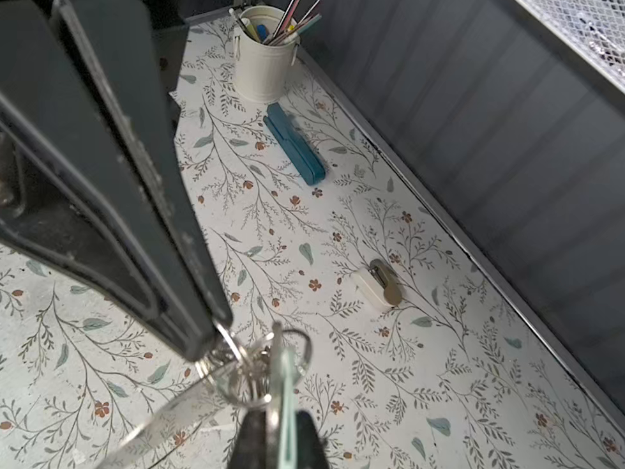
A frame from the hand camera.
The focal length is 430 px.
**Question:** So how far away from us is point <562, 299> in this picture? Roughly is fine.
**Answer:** 0.65 meters

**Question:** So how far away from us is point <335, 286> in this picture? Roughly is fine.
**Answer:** 0.61 meters

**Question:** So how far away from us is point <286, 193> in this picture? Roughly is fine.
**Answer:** 0.65 meters

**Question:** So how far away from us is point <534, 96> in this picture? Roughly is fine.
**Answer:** 0.55 meters

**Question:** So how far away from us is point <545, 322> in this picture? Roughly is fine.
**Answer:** 0.69 meters

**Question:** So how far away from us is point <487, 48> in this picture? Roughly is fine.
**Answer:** 0.57 meters

